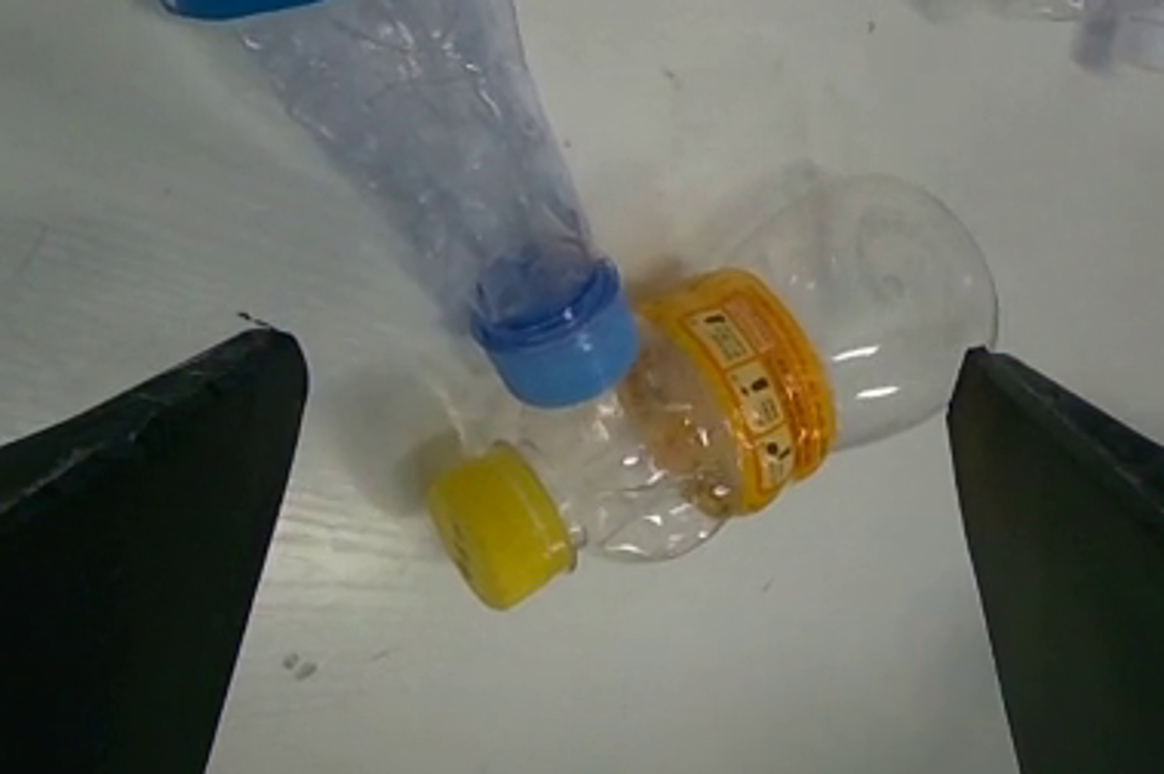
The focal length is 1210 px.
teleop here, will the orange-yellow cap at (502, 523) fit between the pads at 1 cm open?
nope
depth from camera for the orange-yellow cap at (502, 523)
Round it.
approximately 25 cm
